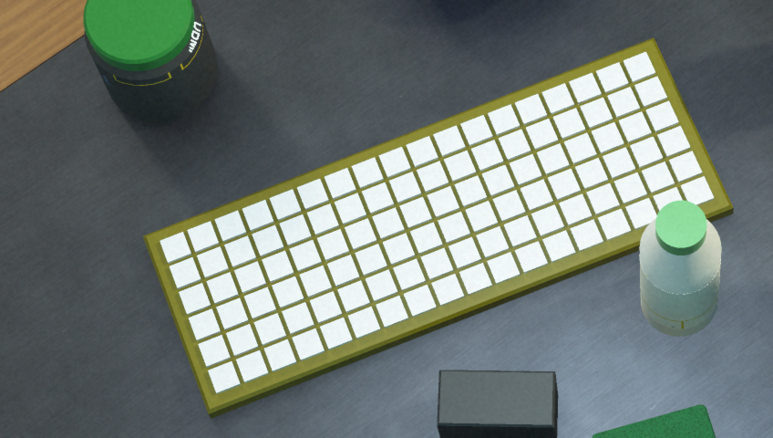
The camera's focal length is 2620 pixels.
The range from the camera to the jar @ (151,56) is 5.4 ft.
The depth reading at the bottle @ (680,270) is 5.1 ft.
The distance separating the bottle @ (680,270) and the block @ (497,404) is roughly 0.5 ft.
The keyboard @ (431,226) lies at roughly 5.5 ft from the camera.
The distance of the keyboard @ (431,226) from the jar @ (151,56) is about 0.7 ft.
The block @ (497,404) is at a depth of 5.2 ft.
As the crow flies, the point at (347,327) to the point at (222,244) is 0.3 ft.
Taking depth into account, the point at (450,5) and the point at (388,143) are 0.4 ft apart.
